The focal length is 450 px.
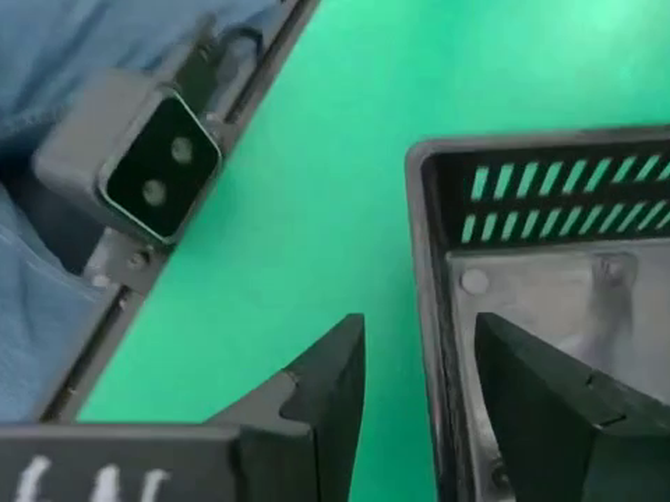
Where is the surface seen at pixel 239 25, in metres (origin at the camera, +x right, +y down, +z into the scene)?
(-0.046, -0.110, 0.226)

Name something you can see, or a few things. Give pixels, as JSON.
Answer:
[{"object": "wall", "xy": [426, 265]}]

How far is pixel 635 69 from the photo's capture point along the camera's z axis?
0.191 metres

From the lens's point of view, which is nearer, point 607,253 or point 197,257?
point 607,253

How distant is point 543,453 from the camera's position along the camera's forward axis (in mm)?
69

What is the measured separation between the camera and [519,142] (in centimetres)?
10.3

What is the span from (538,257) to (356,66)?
0.121 metres

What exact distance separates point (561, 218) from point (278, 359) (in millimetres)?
107

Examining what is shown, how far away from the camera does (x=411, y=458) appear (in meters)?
0.146

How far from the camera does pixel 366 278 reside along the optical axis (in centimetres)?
17.2

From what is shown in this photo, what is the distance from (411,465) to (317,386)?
9.5cm

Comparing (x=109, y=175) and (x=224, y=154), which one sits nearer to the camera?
(x=109, y=175)

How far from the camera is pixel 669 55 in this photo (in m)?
0.192

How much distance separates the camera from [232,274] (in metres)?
0.180

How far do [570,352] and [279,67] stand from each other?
17.5 centimetres

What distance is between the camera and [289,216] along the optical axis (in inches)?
7.30

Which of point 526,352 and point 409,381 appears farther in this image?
point 409,381

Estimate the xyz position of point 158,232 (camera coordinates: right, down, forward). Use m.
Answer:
(-0.067, -0.007, 0.181)
